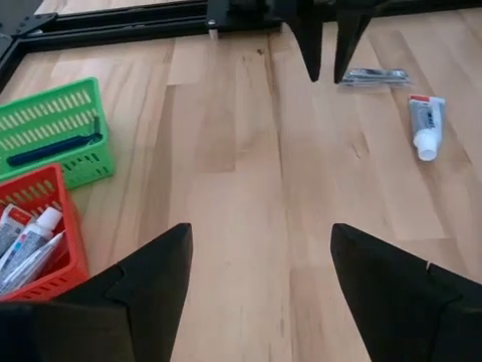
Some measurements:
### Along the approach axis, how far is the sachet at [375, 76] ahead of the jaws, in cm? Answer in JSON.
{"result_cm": 31.2}

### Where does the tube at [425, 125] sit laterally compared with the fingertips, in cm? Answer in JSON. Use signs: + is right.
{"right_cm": 18.1}

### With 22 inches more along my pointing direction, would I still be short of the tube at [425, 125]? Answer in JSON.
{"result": false}

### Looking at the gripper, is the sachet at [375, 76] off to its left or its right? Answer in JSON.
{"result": "right"}

